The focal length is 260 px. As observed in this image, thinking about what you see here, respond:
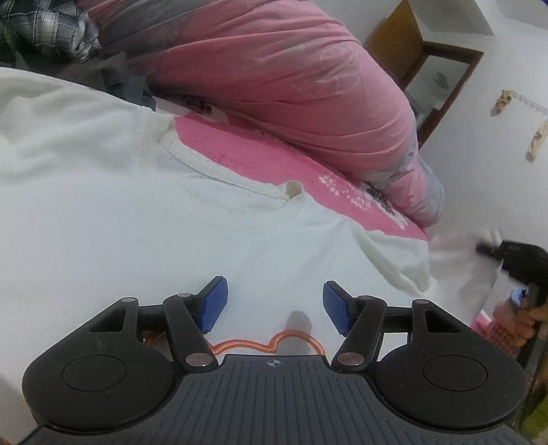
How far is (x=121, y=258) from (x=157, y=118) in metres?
0.12

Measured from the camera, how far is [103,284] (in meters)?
0.10

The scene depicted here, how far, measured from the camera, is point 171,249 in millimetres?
142

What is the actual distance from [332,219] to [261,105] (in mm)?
238

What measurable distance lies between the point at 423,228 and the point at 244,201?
2.888 feet

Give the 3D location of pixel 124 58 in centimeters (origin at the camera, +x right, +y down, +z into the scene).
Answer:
(-13.3, -14.8, 16.2)

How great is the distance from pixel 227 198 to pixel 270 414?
0.19m

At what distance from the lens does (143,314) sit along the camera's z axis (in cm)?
8.3

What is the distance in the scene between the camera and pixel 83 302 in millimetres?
88

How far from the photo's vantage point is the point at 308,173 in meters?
0.43

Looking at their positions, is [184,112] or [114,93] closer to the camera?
[114,93]

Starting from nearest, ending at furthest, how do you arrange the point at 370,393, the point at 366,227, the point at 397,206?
the point at 370,393 < the point at 366,227 < the point at 397,206

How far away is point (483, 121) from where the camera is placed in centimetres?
123.2

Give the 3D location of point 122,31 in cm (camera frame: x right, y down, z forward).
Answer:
(-19.4, -24.7, 21.3)

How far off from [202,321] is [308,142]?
428 millimetres

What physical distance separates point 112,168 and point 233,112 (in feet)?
1.04

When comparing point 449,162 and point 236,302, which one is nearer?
point 236,302

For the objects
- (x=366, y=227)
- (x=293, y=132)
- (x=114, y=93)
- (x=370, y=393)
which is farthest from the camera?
(x=293, y=132)

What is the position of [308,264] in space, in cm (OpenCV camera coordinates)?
(2.7, 3.2, 21.1)

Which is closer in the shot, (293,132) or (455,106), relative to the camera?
(293,132)

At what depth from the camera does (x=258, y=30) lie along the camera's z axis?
0.28 m

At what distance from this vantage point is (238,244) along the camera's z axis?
0.18 meters

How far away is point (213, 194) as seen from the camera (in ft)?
0.68
